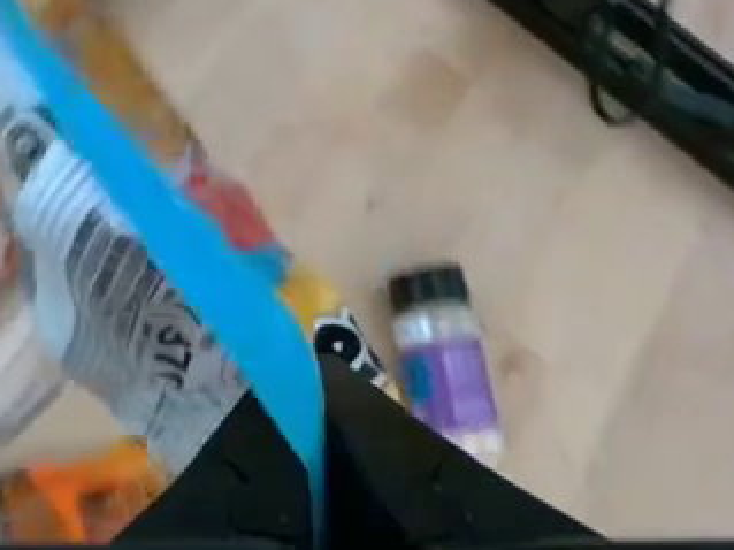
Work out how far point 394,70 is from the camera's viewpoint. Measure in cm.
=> 51 centimetres
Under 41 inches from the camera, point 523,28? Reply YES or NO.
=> YES
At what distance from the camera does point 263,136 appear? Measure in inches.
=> 18 inches
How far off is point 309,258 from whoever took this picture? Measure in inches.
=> 18 inches
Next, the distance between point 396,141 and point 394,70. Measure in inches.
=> 2 inches
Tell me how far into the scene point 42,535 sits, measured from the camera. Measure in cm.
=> 33 centimetres
